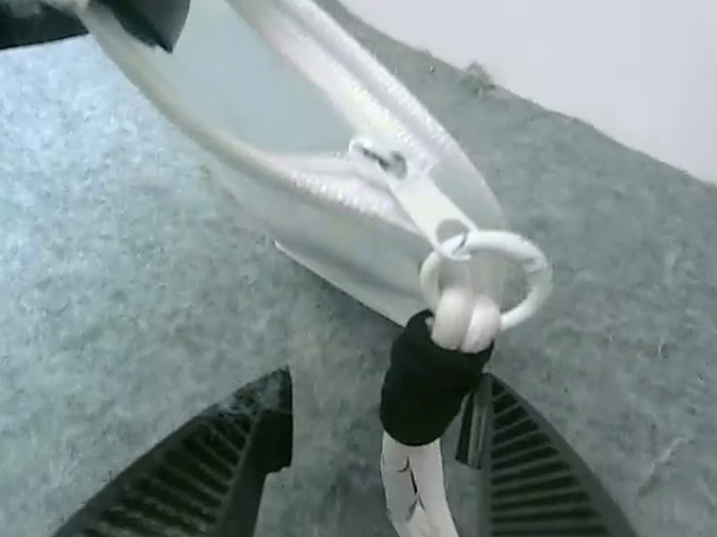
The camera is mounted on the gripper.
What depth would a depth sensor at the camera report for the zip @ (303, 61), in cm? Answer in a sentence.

That's 14.9 cm.

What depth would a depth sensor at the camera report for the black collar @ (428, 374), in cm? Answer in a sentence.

That's 13.2 cm.

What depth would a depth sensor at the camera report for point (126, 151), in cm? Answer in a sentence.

That's 44.5 cm.

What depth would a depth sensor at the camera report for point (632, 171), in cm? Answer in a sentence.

That's 47.1 cm.

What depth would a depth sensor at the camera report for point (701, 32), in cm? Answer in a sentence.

That's 43.5 cm.

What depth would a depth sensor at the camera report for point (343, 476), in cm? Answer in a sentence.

That's 26.9 cm.

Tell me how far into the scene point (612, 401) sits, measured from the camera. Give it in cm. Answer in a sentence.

It's 31.1 cm away.

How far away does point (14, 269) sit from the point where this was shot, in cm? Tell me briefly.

34.8 cm from the camera.

